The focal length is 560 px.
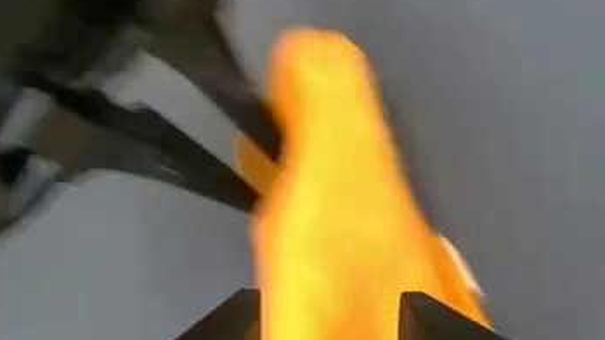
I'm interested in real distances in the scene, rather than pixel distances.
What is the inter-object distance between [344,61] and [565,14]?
0.077 m

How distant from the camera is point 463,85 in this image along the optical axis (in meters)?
0.222

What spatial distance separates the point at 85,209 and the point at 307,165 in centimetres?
30.0

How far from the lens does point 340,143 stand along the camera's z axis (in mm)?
190

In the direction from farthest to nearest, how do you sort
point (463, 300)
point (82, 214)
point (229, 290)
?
point (82, 214)
point (229, 290)
point (463, 300)

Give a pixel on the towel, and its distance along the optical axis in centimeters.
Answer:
(335, 252), 17.1 centimeters

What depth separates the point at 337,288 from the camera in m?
0.166

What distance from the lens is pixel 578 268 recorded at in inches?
6.67

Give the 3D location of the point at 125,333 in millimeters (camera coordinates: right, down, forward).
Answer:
(-109, 101, 332)

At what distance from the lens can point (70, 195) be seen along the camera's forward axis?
462mm

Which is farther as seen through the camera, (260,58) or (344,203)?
(260,58)

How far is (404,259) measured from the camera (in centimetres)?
17.2

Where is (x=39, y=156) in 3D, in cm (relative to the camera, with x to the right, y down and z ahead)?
(-9.6, -0.5, 20.0)

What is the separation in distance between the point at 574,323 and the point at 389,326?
0.181ft

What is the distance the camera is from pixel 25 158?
20.0 cm

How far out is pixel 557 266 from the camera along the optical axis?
174 mm

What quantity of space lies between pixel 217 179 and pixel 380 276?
0.249ft

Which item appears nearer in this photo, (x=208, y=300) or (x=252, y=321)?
(x=252, y=321)
